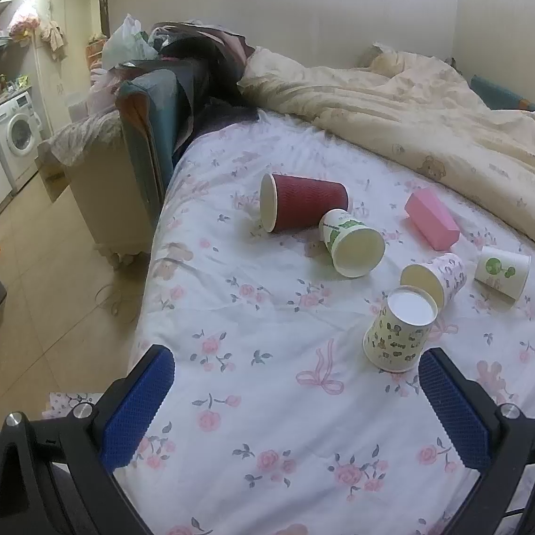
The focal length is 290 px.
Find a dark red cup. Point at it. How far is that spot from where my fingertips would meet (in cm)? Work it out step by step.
Where the fingertips would meet: pixel (295, 341), depth ≈ 13.1 cm
Dark red cup: pixel (292, 202), depth ≈ 38.4 cm
Ahead = object depth - fingertip depth = 38.4 - 13.1 = 25.3 cm
Right of the fingertips ≈ -0.4 cm
Down from the fingertips ≈ -12.0 cm
Distance = √(ahead² + right² + down²) = √(25.3² + (-0.4)² + (-12.0)²) = 28.0 cm
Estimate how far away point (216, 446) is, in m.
0.203
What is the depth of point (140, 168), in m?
0.489
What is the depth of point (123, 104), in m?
0.380
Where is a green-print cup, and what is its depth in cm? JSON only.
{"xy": [355, 245], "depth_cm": 34.5}
